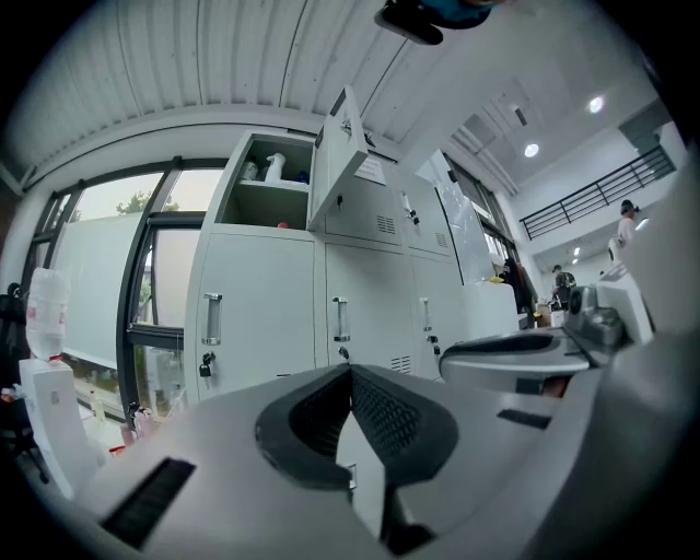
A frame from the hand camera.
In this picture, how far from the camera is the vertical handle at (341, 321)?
40 cm
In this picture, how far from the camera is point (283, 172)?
64 cm
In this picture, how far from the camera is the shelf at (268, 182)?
50 cm
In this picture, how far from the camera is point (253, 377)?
29 cm
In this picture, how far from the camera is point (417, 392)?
6 cm
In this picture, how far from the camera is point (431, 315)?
51 cm
